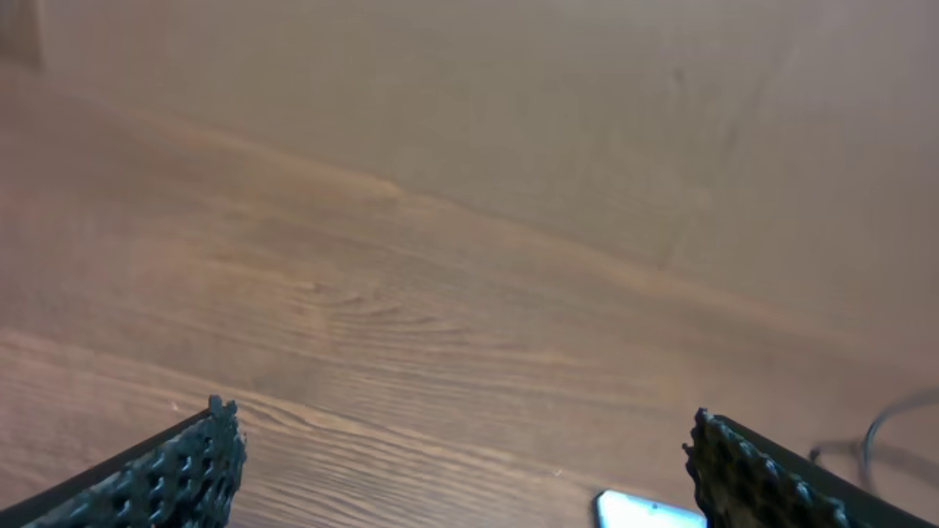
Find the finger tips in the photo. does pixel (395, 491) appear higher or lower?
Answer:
Lower.
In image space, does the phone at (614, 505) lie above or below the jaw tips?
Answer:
Below.
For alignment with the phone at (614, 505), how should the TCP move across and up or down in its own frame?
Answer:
8.8 centimetres right, 18.8 centimetres down.
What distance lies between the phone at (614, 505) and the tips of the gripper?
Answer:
24.3 centimetres.
